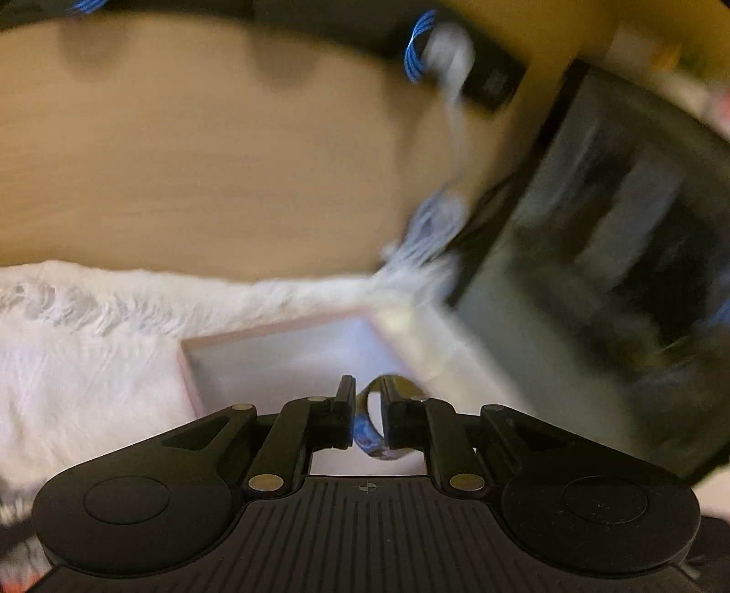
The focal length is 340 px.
Operator: From the camera's point of view, is pixel (432, 165) more than 6.2 in away? (yes/no)
Robot: Yes.
Operator: Estimate how far from the lens pixel (386, 44) is.
Robot: 8.3 in.
Operator: How far does pixel (385, 53) lie from the point of view of this shot?
Robot: 8.7 in.
Operator: Camera-wise, pixel (617, 120) or pixel (585, 316), which is closer?
Robot: Pixel (617, 120).
Operator: What's the distance to pixel (378, 142) from the camera position?
Robot: 11.7 in.
Operator: How far away from the viewer does pixel (397, 164) sit?
Robot: 12.8 in.
Operator: Based on this photo, what's the distance between pixel (386, 44) and pixel (585, 316)?
Robot: 12.5 in.
Operator: How far off is pixel (378, 142) from pixel (397, 164)?
Robot: 1.5 in.
